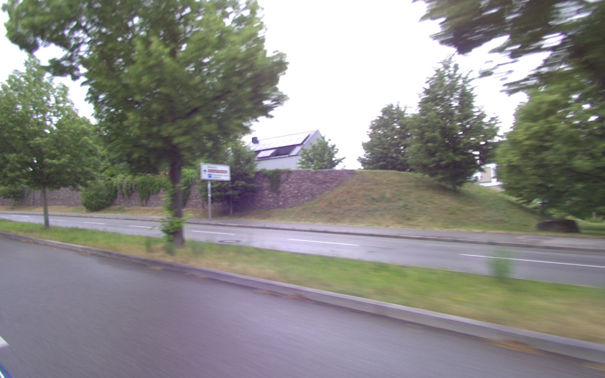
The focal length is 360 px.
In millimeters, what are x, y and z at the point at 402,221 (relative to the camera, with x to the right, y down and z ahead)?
(5514, 1755, 20244)

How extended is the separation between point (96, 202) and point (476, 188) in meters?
37.3

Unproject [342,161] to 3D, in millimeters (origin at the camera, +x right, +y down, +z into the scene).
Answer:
(3328, -2264, 30898)

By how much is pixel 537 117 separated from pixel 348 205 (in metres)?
10.5

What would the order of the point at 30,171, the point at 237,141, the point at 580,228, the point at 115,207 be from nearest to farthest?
the point at 237,141
the point at 30,171
the point at 580,228
the point at 115,207

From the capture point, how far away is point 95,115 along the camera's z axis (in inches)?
337

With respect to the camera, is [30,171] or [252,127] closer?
[252,127]

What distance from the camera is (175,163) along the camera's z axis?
980 centimetres

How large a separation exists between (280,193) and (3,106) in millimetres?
16622

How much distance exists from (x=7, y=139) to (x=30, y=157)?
39.0 inches

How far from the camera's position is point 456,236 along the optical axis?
14064 millimetres

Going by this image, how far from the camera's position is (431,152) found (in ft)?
76.2

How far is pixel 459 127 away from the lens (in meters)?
21.8

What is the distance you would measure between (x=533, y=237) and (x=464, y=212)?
24.7 feet

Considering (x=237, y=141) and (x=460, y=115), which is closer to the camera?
(x=237, y=141)

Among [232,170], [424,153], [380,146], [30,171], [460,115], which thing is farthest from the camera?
[380,146]

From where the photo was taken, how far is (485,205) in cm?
2321

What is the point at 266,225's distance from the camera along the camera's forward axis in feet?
64.8

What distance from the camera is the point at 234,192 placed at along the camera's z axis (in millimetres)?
28001

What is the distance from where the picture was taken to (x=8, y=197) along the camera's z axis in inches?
1977

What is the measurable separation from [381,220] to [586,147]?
31.8 ft

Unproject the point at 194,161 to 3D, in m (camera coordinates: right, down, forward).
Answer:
(-2.77, -0.68, 9.11)
